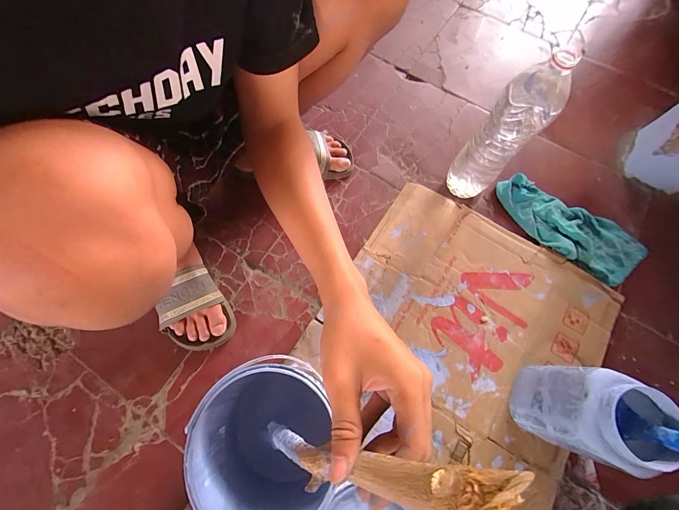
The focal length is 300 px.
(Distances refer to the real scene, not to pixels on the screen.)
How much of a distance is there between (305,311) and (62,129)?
0.458 meters

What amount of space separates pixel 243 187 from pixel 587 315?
74.0 centimetres

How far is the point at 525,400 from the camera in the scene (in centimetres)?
48.0

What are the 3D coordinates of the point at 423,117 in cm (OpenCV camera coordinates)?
(21.6, -35.1, 76.0)

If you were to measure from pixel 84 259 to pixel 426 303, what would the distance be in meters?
0.531

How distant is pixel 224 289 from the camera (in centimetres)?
59.0

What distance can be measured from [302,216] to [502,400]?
0.503 metres

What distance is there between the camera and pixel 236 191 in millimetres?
647

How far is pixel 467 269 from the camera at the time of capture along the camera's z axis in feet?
1.998

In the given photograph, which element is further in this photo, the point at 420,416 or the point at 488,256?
the point at 488,256

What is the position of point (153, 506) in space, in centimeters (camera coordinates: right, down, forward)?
(-29.6, 40.0, 47.3)

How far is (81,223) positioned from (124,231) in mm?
20

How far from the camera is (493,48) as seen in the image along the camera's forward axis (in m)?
0.869

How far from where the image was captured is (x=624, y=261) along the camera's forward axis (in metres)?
0.624

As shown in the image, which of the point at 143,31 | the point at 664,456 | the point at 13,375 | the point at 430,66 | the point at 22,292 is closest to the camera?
the point at 22,292

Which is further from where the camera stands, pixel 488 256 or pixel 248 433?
pixel 488 256

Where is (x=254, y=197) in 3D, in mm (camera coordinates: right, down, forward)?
(-186, -126, 650)

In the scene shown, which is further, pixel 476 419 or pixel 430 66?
pixel 430 66

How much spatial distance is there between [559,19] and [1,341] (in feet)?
5.288

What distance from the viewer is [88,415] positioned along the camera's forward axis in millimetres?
520

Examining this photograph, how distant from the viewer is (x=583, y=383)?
392 millimetres

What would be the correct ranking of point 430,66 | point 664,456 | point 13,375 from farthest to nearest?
point 430,66 > point 13,375 > point 664,456

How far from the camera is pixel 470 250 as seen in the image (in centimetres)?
61.9
